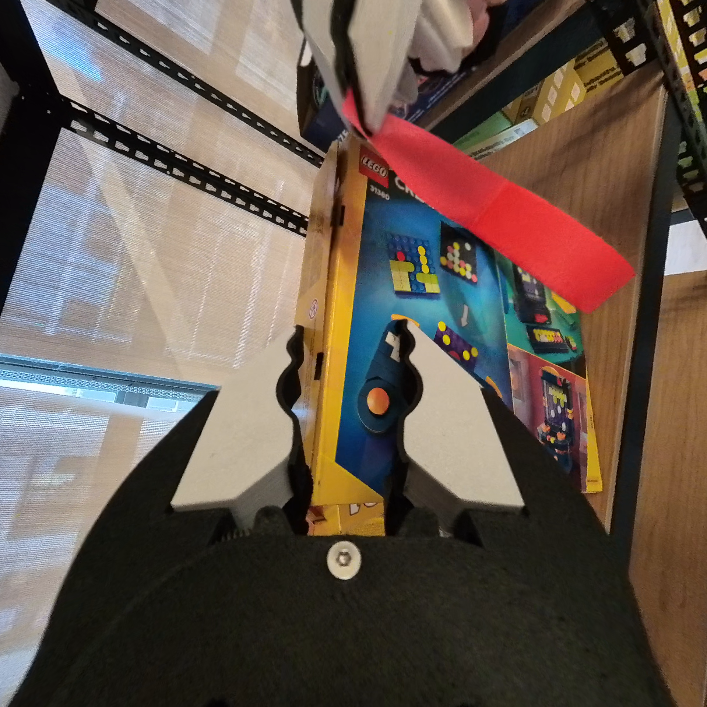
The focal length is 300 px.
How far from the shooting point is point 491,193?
0.132 metres

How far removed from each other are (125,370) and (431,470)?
2.178ft

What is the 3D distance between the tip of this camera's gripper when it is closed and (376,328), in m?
0.015

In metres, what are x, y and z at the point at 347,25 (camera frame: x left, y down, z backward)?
(0.002, -0.118, -0.107)

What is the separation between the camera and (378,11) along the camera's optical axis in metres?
0.095

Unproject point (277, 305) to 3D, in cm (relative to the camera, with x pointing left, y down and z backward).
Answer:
(18.2, -11.5, -70.7)

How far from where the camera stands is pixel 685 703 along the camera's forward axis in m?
0.493

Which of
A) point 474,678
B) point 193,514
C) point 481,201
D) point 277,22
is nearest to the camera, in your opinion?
point 474,678

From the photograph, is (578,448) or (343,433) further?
(578,448)

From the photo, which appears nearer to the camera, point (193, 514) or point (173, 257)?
point (193, 514)

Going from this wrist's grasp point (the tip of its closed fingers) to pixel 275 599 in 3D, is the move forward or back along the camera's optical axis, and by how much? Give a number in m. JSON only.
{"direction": "back", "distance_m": 0.107}

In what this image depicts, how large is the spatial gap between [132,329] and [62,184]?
0.258 metres

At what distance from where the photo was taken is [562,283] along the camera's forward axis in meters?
0.136

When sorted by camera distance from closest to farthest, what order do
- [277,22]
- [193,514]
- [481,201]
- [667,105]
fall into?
[193,514] < [481,201] < [667,105] < [277,22]

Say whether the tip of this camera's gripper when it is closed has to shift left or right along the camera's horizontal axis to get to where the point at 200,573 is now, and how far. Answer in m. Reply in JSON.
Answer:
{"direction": "left", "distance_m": 0.025}

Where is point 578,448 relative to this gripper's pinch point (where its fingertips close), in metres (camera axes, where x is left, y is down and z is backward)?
(-0.174, 0.087, -0.075)

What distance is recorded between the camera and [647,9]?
23.9 cm

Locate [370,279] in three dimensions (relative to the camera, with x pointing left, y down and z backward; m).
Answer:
(-0.008, -0.036, -0.146)

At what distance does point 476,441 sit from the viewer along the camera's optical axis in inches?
2.98

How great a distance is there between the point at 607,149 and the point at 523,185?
83 millimetres

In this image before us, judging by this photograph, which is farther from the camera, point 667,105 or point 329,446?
point 667,105

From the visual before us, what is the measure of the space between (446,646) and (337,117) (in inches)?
31.21

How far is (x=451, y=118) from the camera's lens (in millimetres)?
534

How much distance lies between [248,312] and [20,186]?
0.392 meters

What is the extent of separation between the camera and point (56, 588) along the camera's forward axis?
0.513 meters

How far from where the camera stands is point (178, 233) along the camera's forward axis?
1.952 feet

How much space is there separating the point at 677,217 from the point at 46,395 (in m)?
1.299
